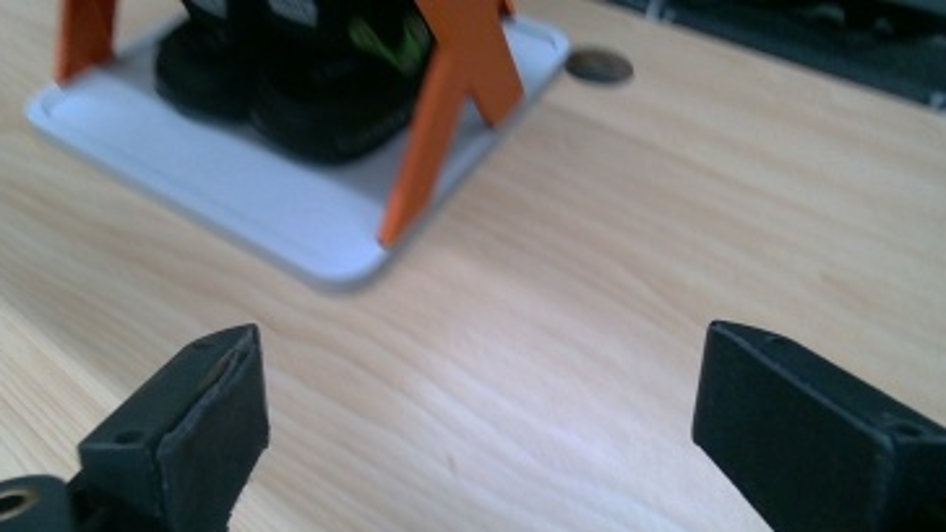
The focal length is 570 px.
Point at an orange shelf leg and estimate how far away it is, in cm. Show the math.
Location: (84, 43)
Edge pixels: (57, 39), (112, 43)
Apparent size = sqrt((112 - 57)^2 + (43 - 39)^2) = 55 px
True size ≈ 3.1 cm
Depth = focal length * true size / apparent size = 570 * 3.1 / 55 = 32.1 cm
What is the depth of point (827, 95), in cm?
37.0
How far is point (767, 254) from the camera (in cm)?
28.8
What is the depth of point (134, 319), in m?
0.26
